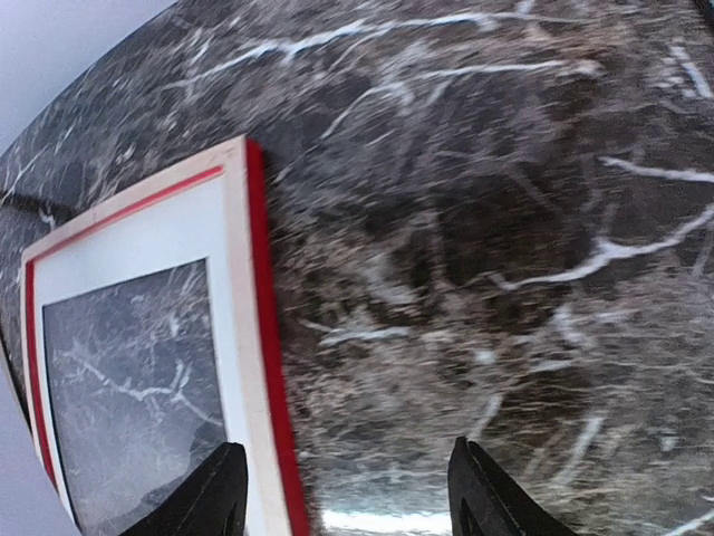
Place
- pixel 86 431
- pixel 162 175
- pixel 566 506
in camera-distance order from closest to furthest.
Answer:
pixel 566 506 → pixel 162 175 → pixel 86 431

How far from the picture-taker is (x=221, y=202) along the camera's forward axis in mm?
228

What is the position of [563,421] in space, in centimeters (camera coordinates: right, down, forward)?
(10.4, 7.3, 15.2)

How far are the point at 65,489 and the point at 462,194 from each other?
1.571 ft

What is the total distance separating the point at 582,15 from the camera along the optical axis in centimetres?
16.3

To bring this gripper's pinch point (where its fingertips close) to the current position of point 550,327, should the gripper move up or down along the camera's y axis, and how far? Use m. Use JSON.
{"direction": "up", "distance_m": 0.024}

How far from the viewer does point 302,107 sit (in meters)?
0.224

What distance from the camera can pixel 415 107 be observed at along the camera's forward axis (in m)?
0.197

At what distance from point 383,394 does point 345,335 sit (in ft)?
0.120

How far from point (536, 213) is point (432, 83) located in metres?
0.093

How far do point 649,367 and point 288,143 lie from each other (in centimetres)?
23.5

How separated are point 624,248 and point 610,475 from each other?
0.112 m

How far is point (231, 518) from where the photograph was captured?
0.080m

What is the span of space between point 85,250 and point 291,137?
0.222m

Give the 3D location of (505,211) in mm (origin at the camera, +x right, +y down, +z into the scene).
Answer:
(78, -28, 175)

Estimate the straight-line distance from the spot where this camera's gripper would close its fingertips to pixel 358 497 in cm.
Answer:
11.7

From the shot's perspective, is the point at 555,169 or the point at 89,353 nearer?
the point at 555,169

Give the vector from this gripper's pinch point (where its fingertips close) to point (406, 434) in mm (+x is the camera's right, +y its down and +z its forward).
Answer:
(30, 32, 87)

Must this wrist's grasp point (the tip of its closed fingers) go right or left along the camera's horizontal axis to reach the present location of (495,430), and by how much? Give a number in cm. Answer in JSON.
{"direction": "right", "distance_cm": 7.2}

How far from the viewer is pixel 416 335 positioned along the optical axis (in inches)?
7.26

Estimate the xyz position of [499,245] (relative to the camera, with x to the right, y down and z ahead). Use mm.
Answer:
(73, -11, 174)

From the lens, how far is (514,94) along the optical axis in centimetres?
17.7

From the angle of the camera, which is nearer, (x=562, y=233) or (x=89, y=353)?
(x=562, y=233)

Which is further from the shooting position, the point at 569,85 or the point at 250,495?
the point at 250,495

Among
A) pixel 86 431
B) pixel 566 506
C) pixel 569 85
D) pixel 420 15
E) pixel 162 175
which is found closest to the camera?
pixel 566 506

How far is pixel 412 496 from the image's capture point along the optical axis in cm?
17.4

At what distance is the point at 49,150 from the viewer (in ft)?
1.196
